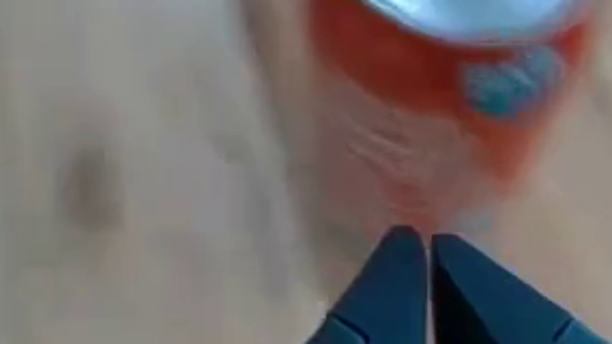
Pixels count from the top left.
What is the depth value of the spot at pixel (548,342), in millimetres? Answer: 67mm
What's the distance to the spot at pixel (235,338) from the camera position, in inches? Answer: 8.7in
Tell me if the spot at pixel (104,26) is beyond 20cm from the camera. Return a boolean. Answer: True
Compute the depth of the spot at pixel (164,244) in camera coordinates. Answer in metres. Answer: 0.237m
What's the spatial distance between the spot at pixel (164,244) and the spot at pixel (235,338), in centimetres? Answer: 4.0cm
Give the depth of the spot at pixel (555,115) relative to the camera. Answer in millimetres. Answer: 252mm
